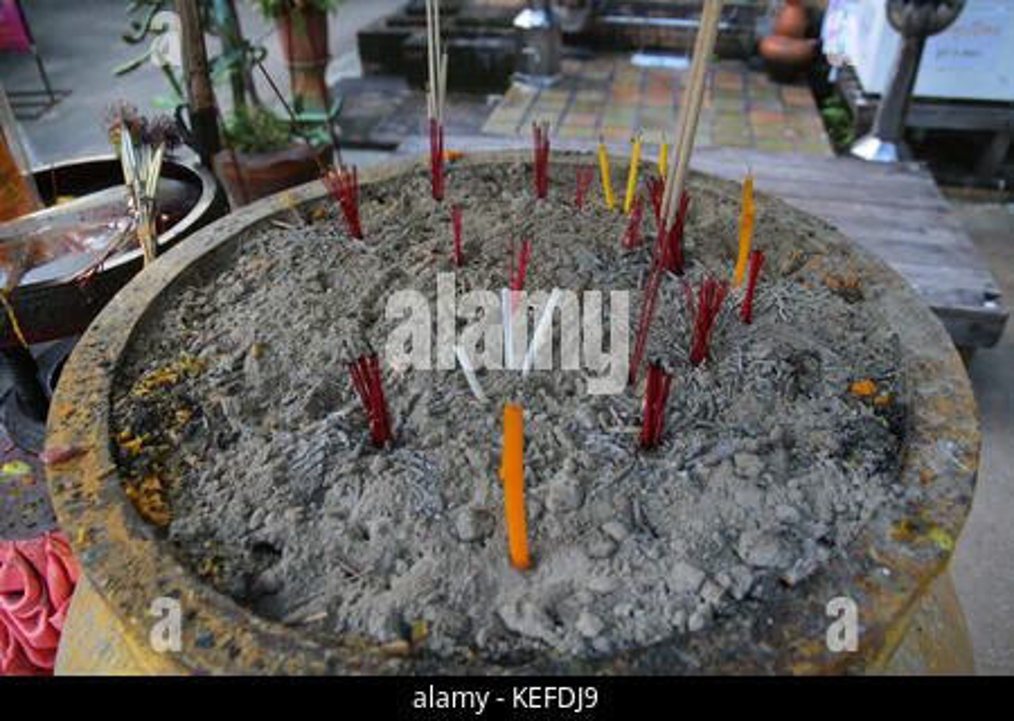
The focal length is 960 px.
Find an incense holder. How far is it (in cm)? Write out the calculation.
Position in the image: (422, 512)
Endpoints: (50, 438), (976, 451)
Span in the image = sqrt((976 - 50)^2 + (451 - 438)^2) = 926 px
True span ≈ 74.0 cm
Depth = focal length * true span / span in the image = 960 * 74.0 / 926 = 76.7 cm
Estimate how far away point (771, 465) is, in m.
0.763
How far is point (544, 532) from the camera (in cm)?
71.9
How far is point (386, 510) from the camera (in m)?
0.737
